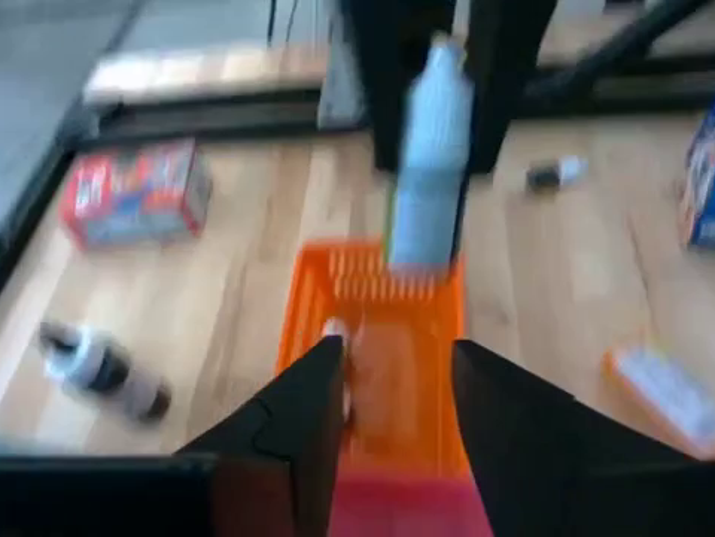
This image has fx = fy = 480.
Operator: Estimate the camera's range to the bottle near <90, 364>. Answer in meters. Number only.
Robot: 0.277
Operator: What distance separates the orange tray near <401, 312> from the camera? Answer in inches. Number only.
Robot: 14.3
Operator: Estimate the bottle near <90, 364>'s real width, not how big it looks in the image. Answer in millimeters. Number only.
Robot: 32
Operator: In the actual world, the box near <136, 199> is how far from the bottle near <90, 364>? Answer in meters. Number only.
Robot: 0.187
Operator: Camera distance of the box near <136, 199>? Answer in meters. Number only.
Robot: 0.419
